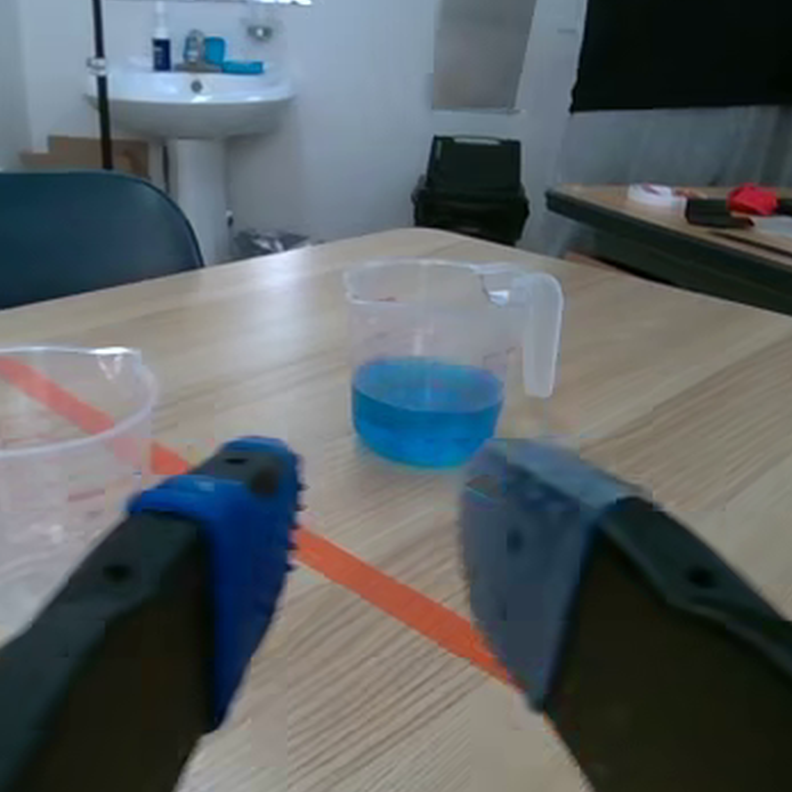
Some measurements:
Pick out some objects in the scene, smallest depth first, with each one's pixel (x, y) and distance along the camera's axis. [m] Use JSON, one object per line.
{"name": "clear plastic measuring cup", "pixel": [437, 345], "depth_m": 0.419}
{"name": "red object", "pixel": [745, 199], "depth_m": 1.039}
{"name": "white pedestal sink", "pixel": [195, 115], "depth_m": 2.324}
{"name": "black trash bin", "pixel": [471, 186], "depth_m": 2.357}
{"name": "cardboard box", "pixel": [131, 156], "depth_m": 2.615}

